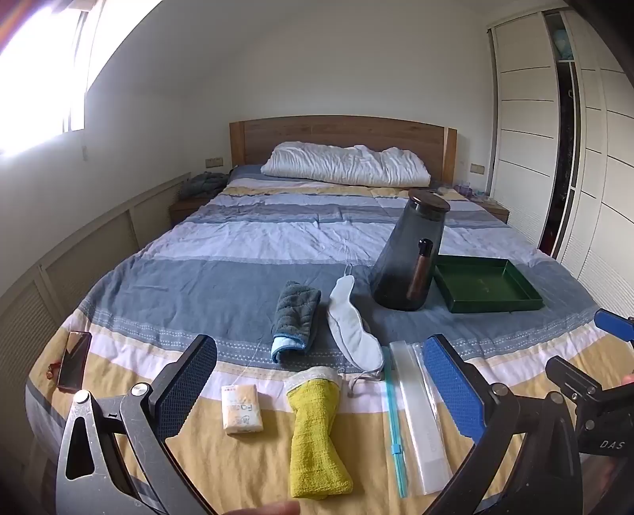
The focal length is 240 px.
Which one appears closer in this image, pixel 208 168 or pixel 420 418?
pixel 420 418

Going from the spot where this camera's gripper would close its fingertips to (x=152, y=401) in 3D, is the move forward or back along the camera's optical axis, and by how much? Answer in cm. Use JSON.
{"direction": "back", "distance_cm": 7.0}

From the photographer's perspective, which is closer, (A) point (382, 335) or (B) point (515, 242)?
(A) point (382, 335)

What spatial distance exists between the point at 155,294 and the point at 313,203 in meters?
0.852

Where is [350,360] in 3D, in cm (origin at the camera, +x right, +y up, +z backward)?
(5.3, -15.0, -37.5)

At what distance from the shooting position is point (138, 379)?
0.308 metres

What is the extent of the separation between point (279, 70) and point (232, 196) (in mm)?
1165

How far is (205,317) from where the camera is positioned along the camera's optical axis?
460 mm

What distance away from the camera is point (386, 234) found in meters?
0.825

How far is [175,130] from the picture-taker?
4.893ft

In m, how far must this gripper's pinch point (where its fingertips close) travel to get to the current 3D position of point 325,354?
0.285

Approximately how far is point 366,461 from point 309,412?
10.3 cm

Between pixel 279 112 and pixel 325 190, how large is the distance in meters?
0.869

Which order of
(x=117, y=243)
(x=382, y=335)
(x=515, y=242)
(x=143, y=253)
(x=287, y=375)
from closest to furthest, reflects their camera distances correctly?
(x=287, y=375) → (x=382, y=335) → (x=143, y=253) → (x=515, y=242) → (x=117, y=243)

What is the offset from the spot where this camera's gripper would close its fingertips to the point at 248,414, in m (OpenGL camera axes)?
(-0.093, -0.162, -0.147)

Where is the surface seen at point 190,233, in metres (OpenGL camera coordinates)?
(-0.496, 0.135, -0.849)

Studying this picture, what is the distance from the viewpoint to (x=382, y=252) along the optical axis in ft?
1.699

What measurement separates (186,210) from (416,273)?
67.14 inches

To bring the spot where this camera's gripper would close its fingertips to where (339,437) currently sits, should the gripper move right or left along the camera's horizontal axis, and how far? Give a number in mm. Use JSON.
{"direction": "right", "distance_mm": 28}

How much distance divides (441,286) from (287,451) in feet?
1.593

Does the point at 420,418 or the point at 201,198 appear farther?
the point at 201,198

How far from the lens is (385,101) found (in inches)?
61.25

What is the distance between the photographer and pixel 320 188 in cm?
141.1

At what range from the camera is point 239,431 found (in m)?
0.262

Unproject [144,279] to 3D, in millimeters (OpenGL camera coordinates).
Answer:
(-498, -34, -571)

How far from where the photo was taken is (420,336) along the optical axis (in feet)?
1.363

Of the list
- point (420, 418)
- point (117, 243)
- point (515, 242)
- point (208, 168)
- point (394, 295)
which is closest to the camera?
point (420, 418)
